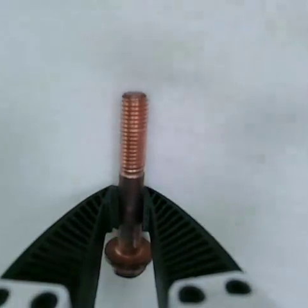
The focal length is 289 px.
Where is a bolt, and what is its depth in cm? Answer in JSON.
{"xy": [133, 134], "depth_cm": 11.1}
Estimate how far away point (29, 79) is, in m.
0.113
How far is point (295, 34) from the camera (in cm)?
9.8
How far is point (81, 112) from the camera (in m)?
0.116
